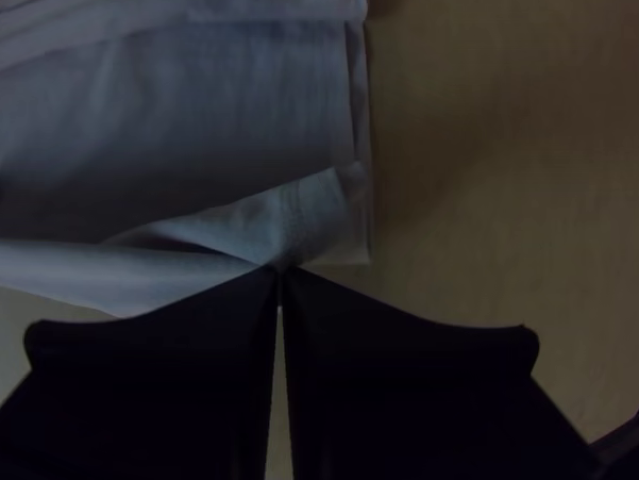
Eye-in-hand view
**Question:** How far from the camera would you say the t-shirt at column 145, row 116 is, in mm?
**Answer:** 189 millimetres.

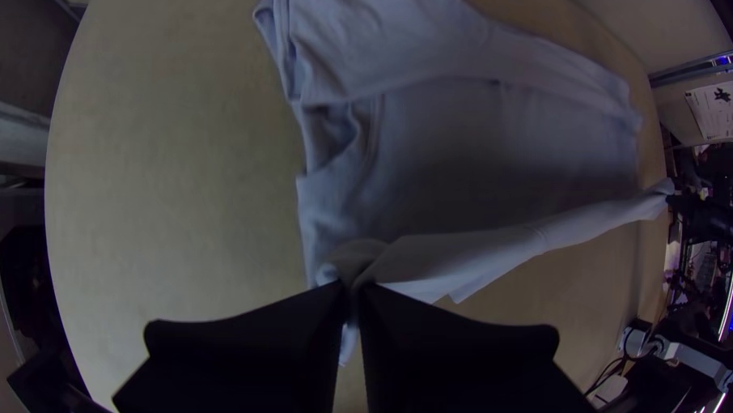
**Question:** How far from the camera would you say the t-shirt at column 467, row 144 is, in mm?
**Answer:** 240 millimetres.

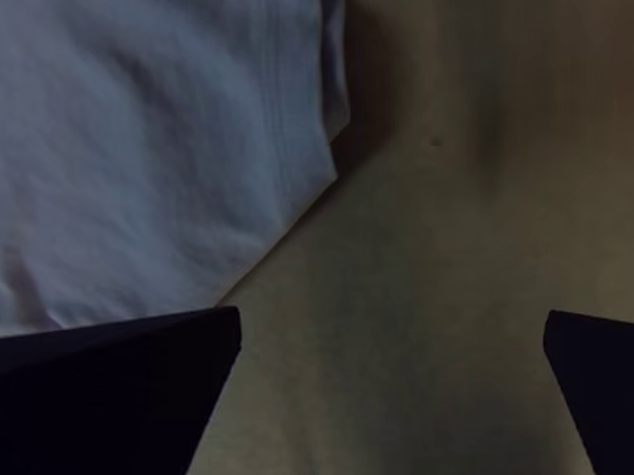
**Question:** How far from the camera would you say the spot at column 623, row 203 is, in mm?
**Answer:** 132 millimetres.

